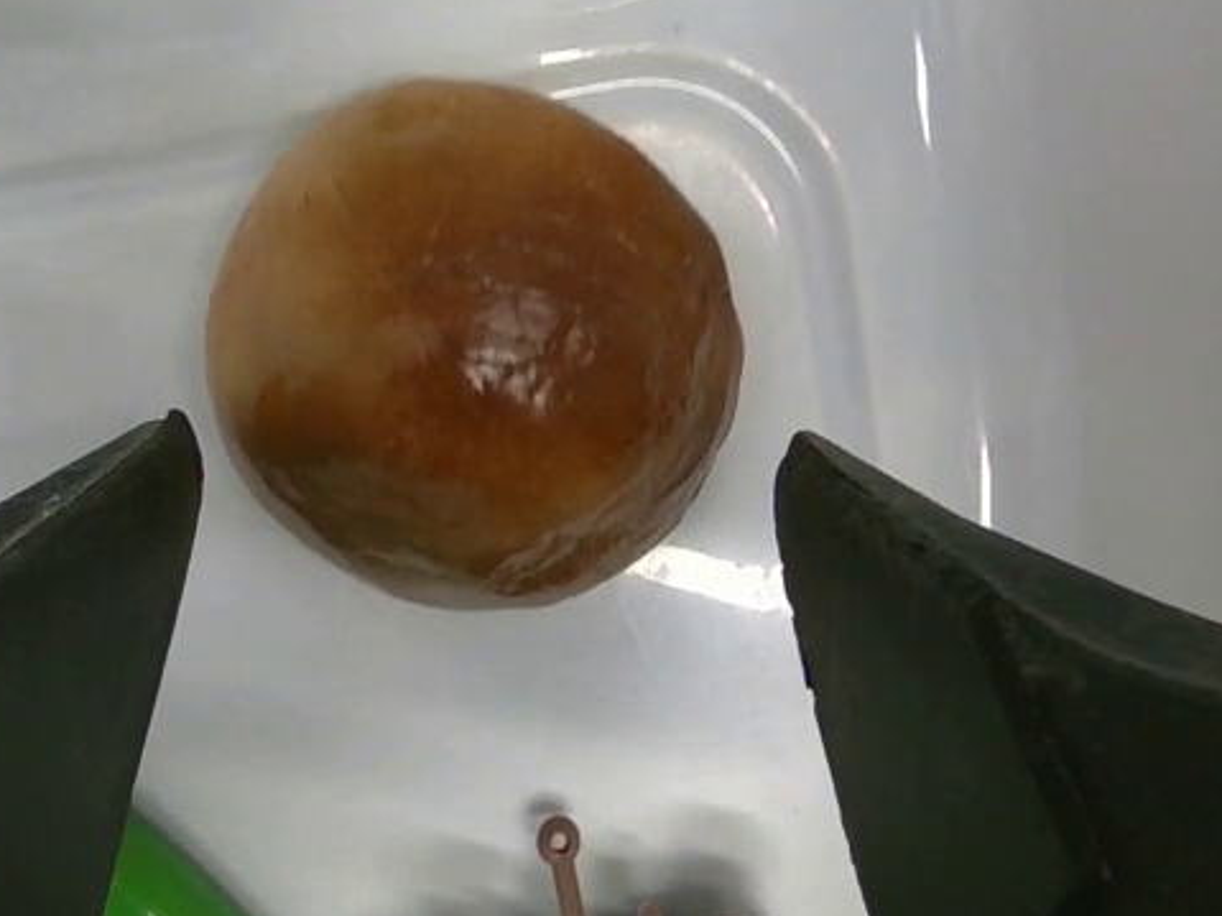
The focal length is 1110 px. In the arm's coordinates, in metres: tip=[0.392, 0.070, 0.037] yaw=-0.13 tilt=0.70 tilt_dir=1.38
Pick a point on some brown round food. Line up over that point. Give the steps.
Brown round food: at (473, 327)
Where the gripper would land: (481, 463)
Gap right in the image ≈ -0.001 m
Gap up in the image ≈ 0.023 m
Image right, in the arm's axes = (cos(yaw), sin(yaw)) = (cos(-0.13), sin(-0.13)) = (0.992, -0.130)
Image up, in the arm's axes = (-sin(yaw), cos(yaw)) = (0.130, 0.992)
Move = gap right * image right + gap up * image up = -0.001 * (0.992, -0.130) + 0.023 * (0.130, 0.992) = (0.002, 0.023) m
New position = tip + move = (0.392, 0.070) + (0.002, 0.023) = (0.394, 0.093) m
Length of the move = sqrt(0.002^2 + 0.023^2) = 0.023 m
Already lined up (within 0.02 m)? 0.023 >= 0.02, so no
